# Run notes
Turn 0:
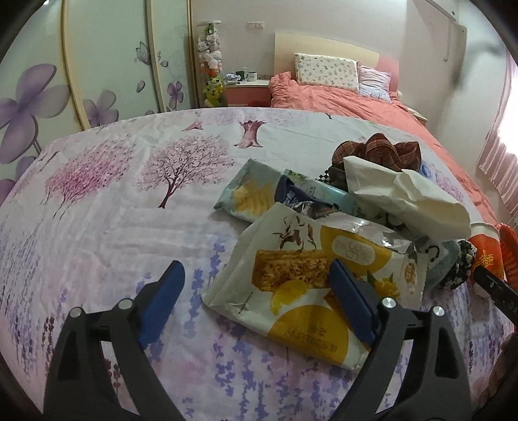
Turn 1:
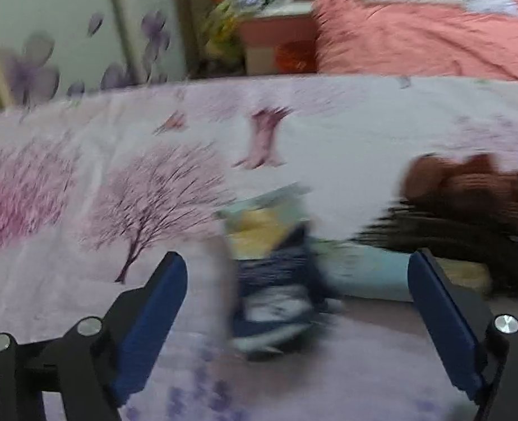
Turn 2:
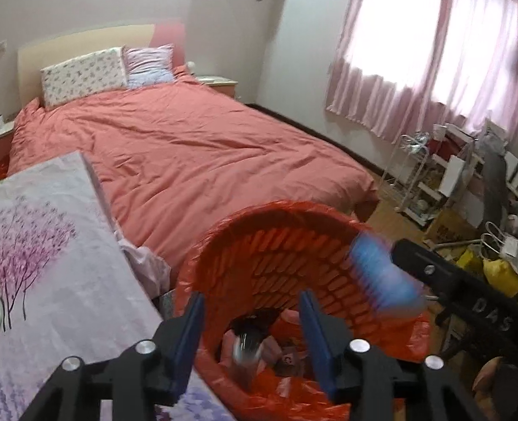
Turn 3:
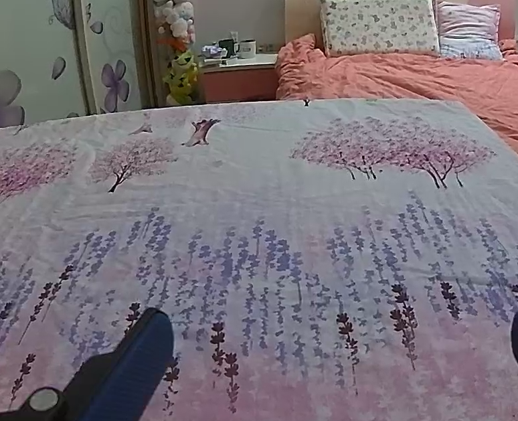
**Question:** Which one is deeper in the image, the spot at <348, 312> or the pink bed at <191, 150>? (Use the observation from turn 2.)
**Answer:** pink bed at <191, 150>

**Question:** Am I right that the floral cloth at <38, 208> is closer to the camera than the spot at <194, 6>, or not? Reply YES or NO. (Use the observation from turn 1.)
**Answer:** YES

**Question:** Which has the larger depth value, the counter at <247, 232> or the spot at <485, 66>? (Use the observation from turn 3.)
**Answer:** spot at <485, 66>

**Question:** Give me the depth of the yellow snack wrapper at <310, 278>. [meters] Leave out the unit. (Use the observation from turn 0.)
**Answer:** 0.111

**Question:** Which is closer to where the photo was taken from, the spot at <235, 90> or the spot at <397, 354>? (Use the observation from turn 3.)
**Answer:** spot at <397, 354>

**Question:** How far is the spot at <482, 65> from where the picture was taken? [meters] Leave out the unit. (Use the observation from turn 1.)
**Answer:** 0.961

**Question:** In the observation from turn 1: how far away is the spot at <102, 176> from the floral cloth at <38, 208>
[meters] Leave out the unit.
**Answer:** 0.070

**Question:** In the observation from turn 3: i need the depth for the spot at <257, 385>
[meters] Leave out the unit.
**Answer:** 0.231

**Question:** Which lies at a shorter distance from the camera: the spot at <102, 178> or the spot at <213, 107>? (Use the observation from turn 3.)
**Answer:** spot at <102, 178>

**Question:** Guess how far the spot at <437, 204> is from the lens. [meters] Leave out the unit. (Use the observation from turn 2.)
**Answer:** 1.617

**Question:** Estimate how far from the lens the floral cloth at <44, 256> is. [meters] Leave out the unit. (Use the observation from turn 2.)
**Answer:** 0.195

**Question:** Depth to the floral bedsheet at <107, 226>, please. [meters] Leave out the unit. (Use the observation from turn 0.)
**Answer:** 0.162

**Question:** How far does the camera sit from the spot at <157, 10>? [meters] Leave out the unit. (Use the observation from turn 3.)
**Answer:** 2.126

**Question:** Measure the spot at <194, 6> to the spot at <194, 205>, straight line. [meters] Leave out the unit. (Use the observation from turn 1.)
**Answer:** 2.129

